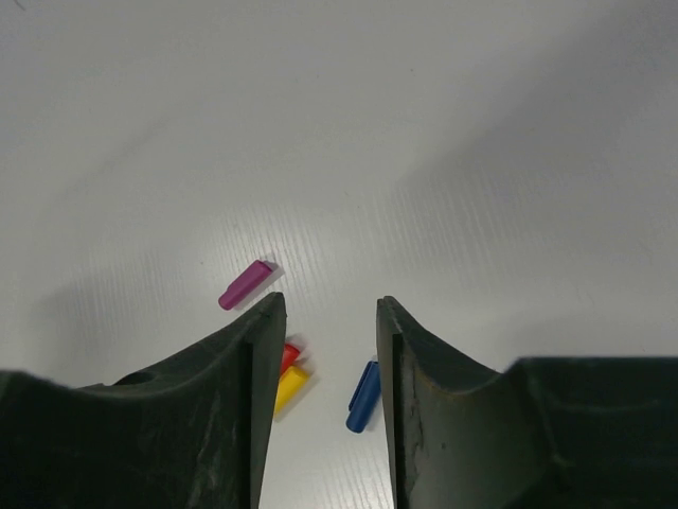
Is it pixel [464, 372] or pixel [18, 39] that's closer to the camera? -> pixel [464, 372]
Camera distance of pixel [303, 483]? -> 24.7 cm
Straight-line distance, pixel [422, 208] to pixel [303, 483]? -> 17.6 cm
